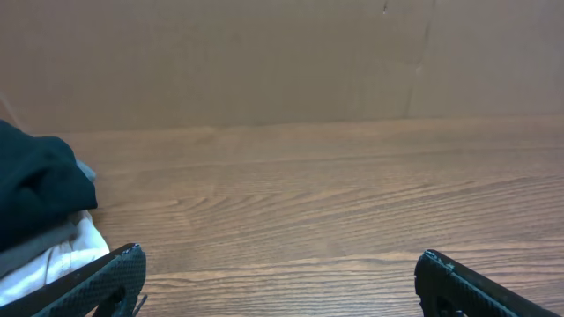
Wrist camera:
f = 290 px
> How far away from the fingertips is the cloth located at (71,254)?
27.6 cm.
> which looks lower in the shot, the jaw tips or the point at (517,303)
The point at (517,303).
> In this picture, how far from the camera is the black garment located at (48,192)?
23.7 cm.
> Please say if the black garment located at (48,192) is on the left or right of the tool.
Left.
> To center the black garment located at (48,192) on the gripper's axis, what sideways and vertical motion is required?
Left 19.6 cm, down 5.7 cm.
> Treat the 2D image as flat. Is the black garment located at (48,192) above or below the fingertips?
Above.
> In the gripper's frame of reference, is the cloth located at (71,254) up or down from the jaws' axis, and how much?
Down 13.1 cm.
